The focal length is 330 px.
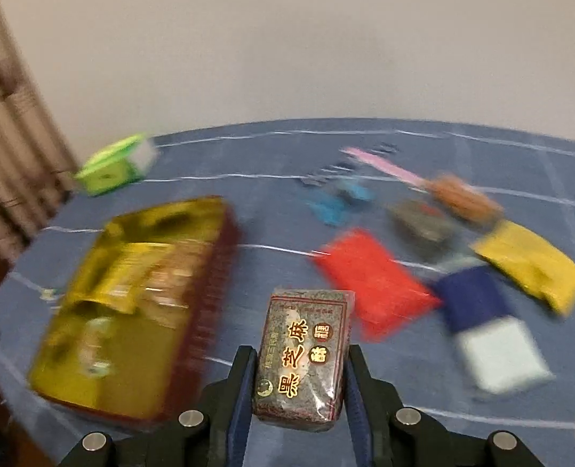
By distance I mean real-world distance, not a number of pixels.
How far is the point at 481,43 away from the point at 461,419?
1.499 ft

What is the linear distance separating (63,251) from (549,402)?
644 mm

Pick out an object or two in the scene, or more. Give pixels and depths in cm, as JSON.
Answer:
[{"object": "yellow packet", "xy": [533, 264], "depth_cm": 21.1}, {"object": "blue candy", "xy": [335, 205], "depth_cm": 34.5}, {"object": "red packet", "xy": [373, 280], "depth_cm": 25.3}, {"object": "gold tin", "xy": [66, 378], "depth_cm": 26.3}, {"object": "brown sesame snack pack", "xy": [304, 352], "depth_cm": 10.6}]

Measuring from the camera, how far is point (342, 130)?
48.4 cm

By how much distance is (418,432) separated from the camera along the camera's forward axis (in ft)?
0.211

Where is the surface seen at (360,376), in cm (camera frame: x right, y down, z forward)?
(2.2, 4.4, 9.2)

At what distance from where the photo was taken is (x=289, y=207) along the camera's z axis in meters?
0.374

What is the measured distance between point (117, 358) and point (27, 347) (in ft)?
0.619

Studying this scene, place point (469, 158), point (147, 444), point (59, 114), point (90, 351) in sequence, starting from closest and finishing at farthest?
1. point (147, 444)
2. point (90, 351)
3. point (469, 158)
4. point (59, 114)

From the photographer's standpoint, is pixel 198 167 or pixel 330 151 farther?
pixel 198 167

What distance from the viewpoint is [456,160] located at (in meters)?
0.368

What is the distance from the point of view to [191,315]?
239mm

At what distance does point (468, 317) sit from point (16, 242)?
113.8 cm

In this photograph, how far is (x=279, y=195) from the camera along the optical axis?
395 millimetres

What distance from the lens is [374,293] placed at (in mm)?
244

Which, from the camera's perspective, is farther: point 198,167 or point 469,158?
point 198,167

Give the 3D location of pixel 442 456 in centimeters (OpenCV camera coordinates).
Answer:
(3.5, 4.9, 5.5)

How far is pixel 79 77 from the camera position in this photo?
664 mm
